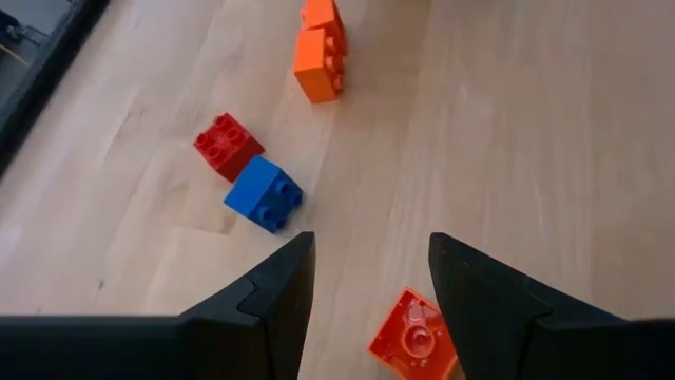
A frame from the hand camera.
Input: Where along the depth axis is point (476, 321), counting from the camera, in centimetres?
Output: 7.7 cm
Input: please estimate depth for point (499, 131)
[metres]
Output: 0.185 m
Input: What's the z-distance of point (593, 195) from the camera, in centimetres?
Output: 15.9 cm
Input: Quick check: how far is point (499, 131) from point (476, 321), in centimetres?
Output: 13.7 cm
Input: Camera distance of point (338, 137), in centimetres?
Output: 21.3 cm
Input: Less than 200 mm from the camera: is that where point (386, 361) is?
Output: Yes
